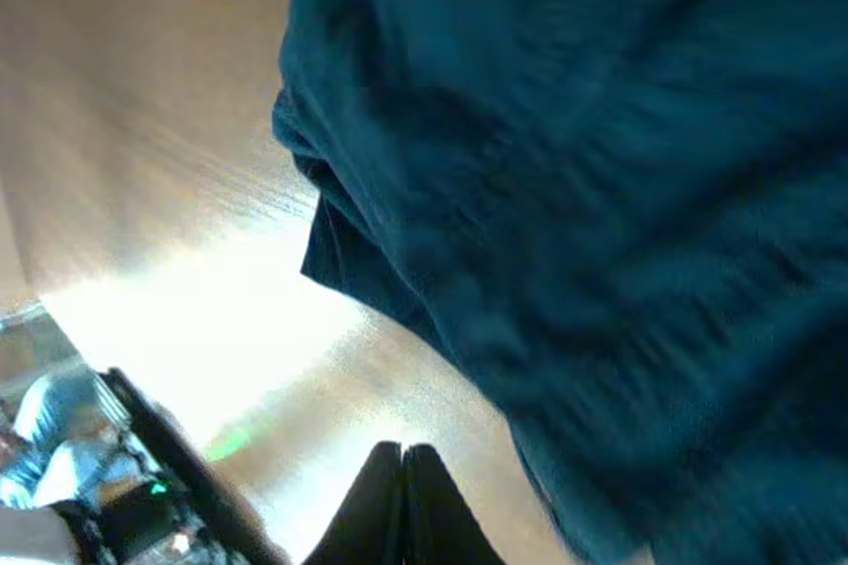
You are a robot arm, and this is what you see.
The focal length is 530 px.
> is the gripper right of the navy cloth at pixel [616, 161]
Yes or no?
no
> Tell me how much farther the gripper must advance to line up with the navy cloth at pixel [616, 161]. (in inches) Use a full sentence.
Measured along the approach axis, the fingertips are short of the navy cloth at pixel [616, 161] by 3.7 inches.
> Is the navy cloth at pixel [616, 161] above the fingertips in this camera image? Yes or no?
Yes.
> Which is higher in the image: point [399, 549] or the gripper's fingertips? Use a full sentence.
The gripper's fingertips are higher in the image.
